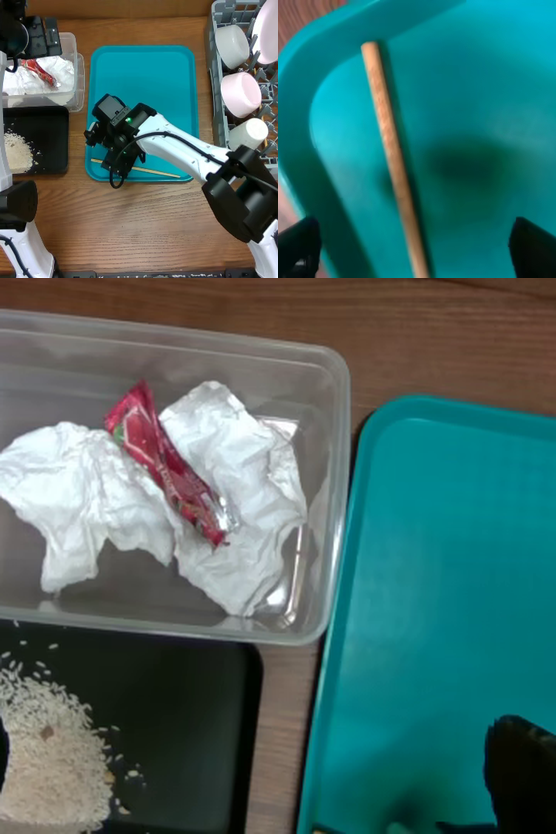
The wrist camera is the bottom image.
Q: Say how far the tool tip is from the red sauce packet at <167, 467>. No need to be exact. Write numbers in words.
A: Twenty-nine centimetres
